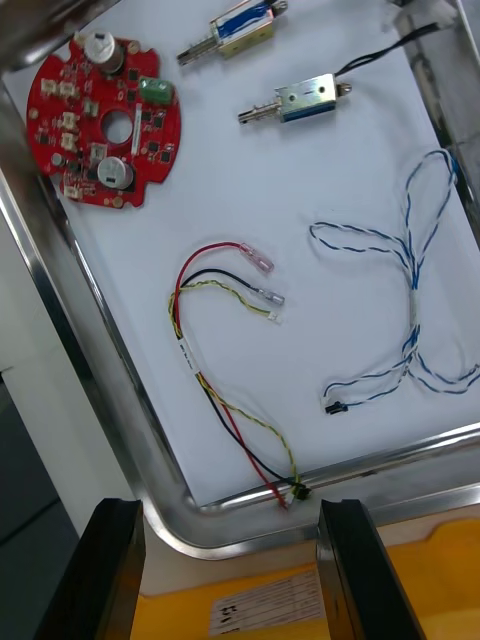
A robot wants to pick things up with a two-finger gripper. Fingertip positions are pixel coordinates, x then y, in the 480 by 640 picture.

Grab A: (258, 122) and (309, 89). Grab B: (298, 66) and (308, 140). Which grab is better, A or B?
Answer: B

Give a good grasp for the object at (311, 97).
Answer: [[287, 69], [294, 141]]

